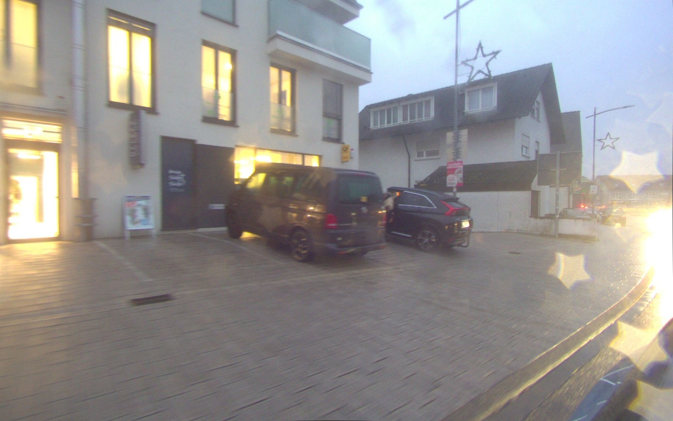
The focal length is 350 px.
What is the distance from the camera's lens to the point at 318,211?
6.89 metres

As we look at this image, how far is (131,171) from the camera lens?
31.2 feet

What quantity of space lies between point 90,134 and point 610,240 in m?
19.9

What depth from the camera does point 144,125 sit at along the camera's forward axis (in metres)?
8.87

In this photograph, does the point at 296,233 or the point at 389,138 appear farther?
the point at 389,138

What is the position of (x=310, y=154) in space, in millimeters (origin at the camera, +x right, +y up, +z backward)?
(-891, 2047, -14399)

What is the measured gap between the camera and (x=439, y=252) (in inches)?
376

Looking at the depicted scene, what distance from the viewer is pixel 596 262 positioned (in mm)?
9462

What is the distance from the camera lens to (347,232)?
6893mm

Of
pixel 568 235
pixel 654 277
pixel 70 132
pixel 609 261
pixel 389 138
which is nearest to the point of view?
pixel 654 277

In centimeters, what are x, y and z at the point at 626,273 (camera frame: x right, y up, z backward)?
(686, -150, -811)

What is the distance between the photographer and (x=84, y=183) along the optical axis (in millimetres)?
8659

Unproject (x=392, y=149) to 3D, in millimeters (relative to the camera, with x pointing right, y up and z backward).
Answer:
(4623, 4205, -26782)

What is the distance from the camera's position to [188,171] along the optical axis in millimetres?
10720

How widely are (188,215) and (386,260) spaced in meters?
6.38

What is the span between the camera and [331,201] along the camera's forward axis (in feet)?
22.1

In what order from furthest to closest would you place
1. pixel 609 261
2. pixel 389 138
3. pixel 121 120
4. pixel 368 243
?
1. pixel 389 138
2. pixel 609 261
3. pixel 121 120
4. pixel 368 243

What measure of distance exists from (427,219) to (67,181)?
923cm

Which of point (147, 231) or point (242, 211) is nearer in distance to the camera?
point (242, 211)

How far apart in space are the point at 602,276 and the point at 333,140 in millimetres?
9976

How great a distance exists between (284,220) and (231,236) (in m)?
2.54

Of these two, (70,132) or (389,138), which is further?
(389,138)

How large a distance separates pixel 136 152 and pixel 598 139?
97.3 feet
